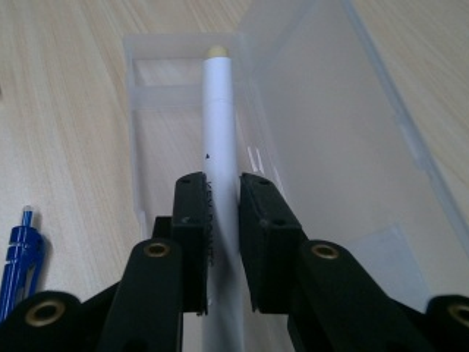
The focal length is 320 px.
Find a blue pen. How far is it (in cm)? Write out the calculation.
Position in the image: (18, 264)
Opposite edges: (5, 267), (39, 274)
Size in pixels = √((39 - 5)² + (274 - 267)²) = 35 px
Real size ≈ 1.5 cm
Distance = focal length · real size / size in pixels = 320 · 1.5 / 35 = 13.7 cm
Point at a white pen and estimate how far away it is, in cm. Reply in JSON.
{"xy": [217, 125], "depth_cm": 9.4}
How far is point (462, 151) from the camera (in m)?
0.21
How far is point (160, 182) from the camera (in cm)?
17.9
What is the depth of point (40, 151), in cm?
17.9
